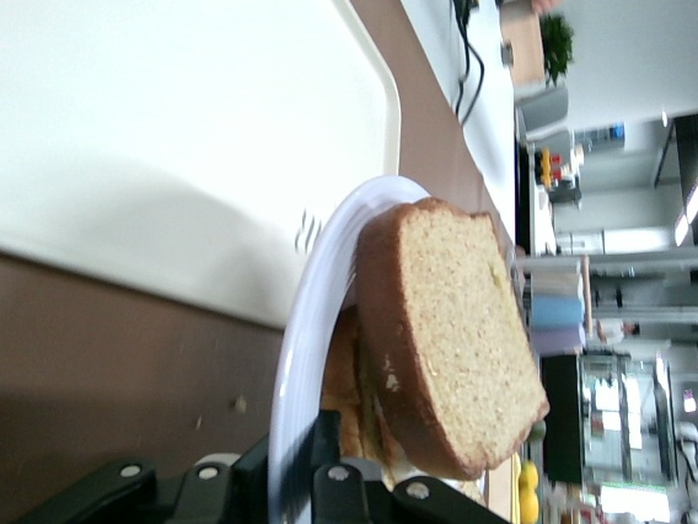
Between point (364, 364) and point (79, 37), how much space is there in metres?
0.165

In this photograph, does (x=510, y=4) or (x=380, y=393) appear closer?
(x=380, y=393)

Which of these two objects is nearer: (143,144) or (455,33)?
(143,144)

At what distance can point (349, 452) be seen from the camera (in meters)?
0.167

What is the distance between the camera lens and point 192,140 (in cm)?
23.2

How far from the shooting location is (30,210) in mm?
159

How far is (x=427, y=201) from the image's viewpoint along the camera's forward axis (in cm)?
19.6

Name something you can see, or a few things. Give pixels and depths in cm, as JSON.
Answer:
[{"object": "plate", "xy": [307, 331], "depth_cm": 14.1}]

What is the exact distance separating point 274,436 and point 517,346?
0.454 feet

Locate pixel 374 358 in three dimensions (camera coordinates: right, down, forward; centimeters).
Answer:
(0.9, 3.3, 16.4)

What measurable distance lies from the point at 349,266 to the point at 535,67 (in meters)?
1.479

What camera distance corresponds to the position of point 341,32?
0.391 meters

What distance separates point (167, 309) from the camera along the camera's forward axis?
0.709 feet

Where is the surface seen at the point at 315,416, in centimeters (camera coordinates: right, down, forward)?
(-1.0, 4.7, 14.5)

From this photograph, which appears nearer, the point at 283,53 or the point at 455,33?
the point at 283,53

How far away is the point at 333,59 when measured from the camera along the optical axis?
0.377 metres

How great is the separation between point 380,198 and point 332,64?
223 mm

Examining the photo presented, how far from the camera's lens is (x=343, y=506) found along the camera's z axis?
0.101m
